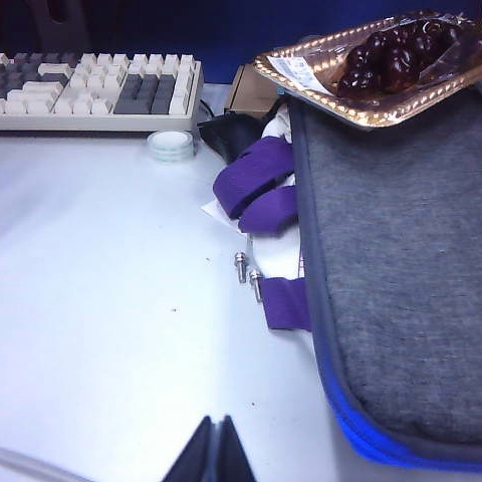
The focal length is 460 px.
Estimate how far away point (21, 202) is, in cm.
40.2
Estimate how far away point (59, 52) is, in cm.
61.7
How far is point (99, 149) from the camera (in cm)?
48.9
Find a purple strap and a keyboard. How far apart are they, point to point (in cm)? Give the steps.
Purple strap: pixel (283, 295), depth ≈ 28.3 cm
Keyboard: pixel (93, 92), depth ≈ 51.5 cm
Difference across the image ≈ 28.3 cm
Depth difference = 51.5 - 28.3 = 23.2 cm
Total distance = sqrt(difference across the image^2 + depth difference^2) = sqrt(28.3^2 + 23.2^2) = 36.6 cm
